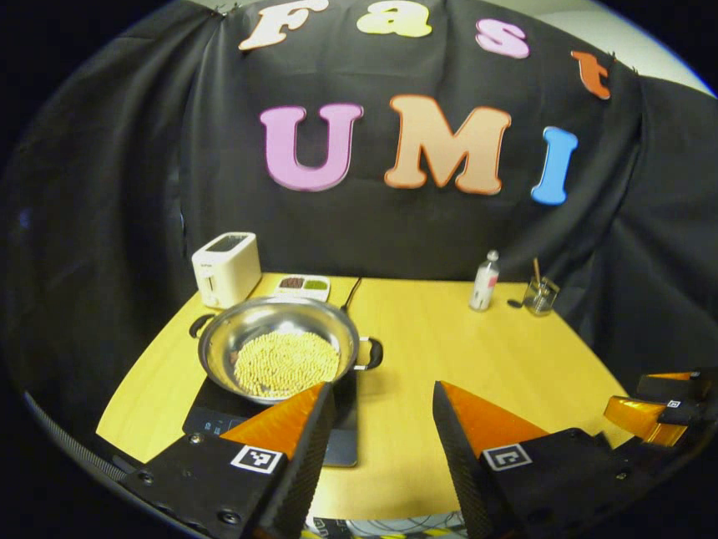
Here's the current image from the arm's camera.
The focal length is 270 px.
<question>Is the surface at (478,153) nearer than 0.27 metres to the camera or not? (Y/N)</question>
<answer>N.</answer>
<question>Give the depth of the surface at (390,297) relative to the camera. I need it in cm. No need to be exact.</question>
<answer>78</answer>
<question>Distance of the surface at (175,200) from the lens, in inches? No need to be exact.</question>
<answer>30</answer>
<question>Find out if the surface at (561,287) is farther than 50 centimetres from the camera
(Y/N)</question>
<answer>Y.</answer>
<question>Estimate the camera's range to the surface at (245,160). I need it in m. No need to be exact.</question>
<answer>0.73</answer>
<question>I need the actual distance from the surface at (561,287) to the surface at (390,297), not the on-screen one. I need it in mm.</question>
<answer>694</answer>
